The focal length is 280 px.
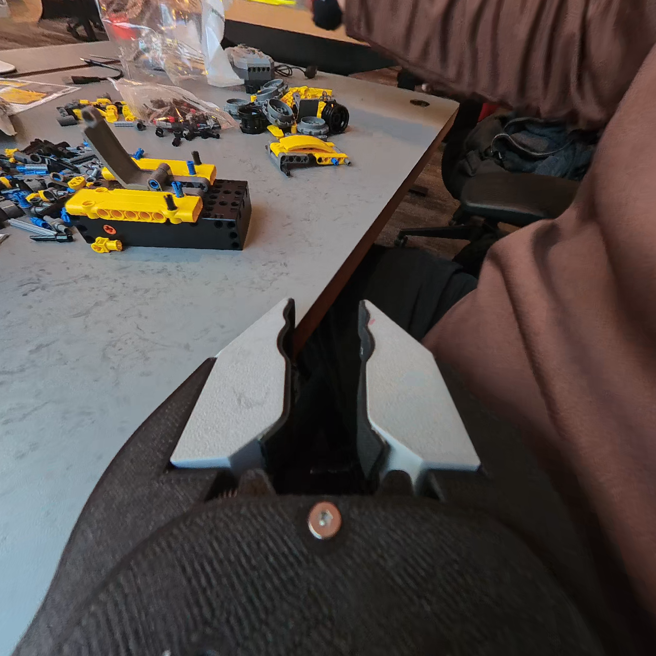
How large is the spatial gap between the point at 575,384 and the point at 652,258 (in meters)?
0.057

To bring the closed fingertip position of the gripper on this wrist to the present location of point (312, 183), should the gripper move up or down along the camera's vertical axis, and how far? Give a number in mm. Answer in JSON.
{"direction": "up", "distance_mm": 129}

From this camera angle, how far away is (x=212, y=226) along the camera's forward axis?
18.4 cm

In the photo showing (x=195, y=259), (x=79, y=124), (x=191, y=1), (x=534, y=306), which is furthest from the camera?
(x=191, y=1)

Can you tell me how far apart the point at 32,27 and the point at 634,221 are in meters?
6.240

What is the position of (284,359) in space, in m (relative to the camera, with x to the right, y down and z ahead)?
(-0.015, 0.011, 0.092)

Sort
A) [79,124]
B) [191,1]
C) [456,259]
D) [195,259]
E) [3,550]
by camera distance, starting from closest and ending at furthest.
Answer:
[3,550] < [195,259] < [79,124] < [191,1] < [456,259]

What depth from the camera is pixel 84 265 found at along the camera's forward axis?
0.179 metres

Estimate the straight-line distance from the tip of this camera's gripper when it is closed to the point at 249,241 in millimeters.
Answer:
96

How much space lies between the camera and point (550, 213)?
275 mm

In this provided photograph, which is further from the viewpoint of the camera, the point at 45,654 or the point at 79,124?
the point at 79,124

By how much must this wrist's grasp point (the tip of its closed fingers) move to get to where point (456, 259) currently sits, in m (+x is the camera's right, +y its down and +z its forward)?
(0.364, -0.179, 0.624)

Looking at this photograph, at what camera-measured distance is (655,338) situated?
0.346 feet

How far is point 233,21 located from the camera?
1.969 feet

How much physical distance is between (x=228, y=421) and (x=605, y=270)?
0.179m

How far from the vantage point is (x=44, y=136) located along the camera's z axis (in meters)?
0.290

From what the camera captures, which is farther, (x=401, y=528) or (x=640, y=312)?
(x=640, y=312)

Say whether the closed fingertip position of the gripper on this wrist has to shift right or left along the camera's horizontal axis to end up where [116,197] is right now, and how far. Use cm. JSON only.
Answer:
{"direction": "left", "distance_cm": 13.1}

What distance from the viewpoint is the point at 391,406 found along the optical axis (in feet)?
0.251

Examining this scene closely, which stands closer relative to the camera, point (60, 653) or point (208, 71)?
point (60, 653)

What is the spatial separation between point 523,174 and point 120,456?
0.429 m

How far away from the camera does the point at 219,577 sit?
43 millimetres

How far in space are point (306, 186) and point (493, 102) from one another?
280 millimetres

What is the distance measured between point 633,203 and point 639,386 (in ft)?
0.268

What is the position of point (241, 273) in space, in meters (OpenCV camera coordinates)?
(-0.059, -0.037, 0.187)

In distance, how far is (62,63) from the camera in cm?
46.7

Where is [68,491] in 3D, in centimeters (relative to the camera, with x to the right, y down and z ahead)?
(-9.9, 6.2, 10.5)
